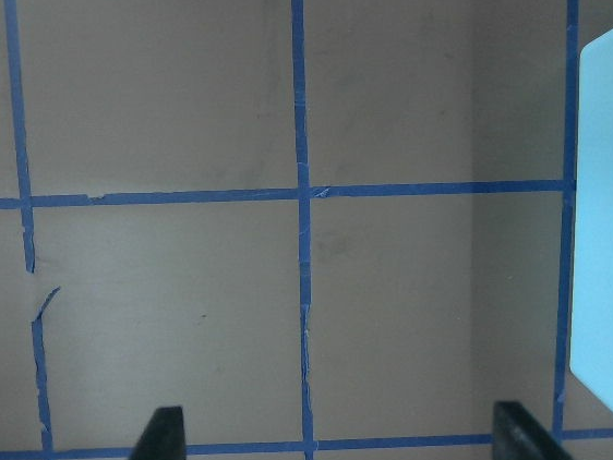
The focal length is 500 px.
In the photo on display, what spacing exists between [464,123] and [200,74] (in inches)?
9.24

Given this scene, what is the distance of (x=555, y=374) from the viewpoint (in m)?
0.48

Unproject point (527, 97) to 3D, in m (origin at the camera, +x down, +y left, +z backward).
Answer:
(-0.117, -0.194, -0.444)

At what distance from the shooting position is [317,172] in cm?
44.8

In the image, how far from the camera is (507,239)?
0.46m

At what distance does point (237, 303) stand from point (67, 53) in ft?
0.86

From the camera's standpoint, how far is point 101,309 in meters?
0.46

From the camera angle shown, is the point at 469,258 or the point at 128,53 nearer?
the point at 128,53

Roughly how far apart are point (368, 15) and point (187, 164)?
7.96 inches

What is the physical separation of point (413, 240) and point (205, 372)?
0.23 meters

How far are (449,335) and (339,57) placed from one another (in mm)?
271

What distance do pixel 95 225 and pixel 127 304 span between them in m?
0.08

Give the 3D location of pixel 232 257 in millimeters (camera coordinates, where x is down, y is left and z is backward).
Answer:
(25, 67, -456)

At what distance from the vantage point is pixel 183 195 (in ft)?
1.47

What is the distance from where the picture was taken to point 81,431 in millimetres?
473

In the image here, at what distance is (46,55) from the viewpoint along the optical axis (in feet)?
1.40

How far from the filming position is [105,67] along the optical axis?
1.412 ft

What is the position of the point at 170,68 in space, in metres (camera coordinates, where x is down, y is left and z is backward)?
(-0.139, 0.117, -0.432)

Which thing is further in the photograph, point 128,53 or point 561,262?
point 561,262

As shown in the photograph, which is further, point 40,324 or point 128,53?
point 40,324

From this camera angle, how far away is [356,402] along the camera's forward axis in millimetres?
477
